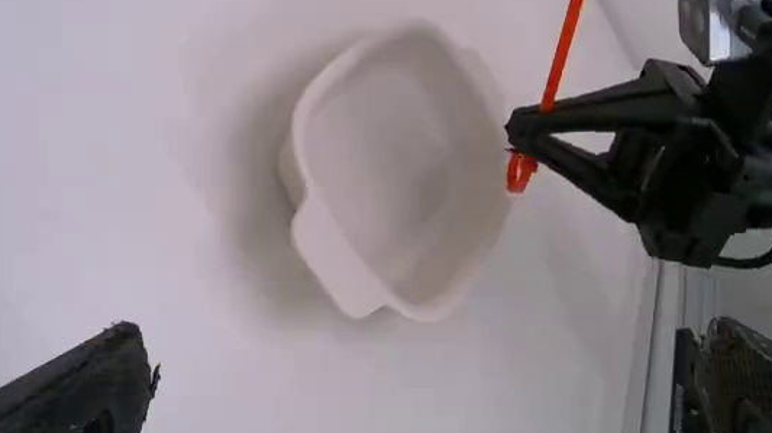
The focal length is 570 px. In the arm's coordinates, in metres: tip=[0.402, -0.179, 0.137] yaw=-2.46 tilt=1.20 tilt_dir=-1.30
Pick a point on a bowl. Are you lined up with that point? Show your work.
Bowl: at (394, 177)
Where the gripper would land if lowered straight down: (78, 429)
Error right in the image ≈ 0.144 m
Error up in the image ≈ 0.157 m
Image right, in the arm's axes = (cos(yaw), sin(yaw)) = (cos(-2.46), sin(-2.46)) = (-0.777, -0.630)
Image up, in the arm's axes = (-sin(yaw), cos(yaw)) = (0.630, -0.777)
Move = error right × image right + error up × image up = 0.144 × (-0.777, -0.630) + 0.157 × (0.630, -0.777) = (-0.013, -0.213) m
Goal = tip + move = (0.402, -0.179) + (-0.013, -0.213) = (0.389, -0.392) m
Distance to move = √((-0.013)² + (-0.213)²) = 0.213 m
Lined up (within 0.02 m)? 0.213 ≥ 0.02, so no
